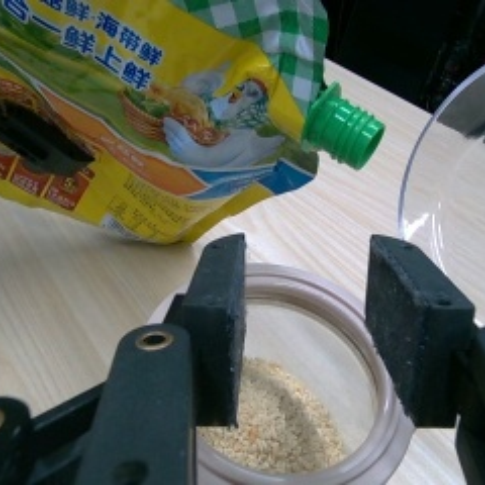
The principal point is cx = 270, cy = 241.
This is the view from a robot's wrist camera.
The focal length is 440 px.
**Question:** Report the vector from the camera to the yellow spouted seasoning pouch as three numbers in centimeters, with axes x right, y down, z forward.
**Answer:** (-3.0, -5.0, 13.9)

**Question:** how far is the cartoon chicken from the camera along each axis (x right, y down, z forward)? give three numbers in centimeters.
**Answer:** (-0.9, -4.2, 13.6)

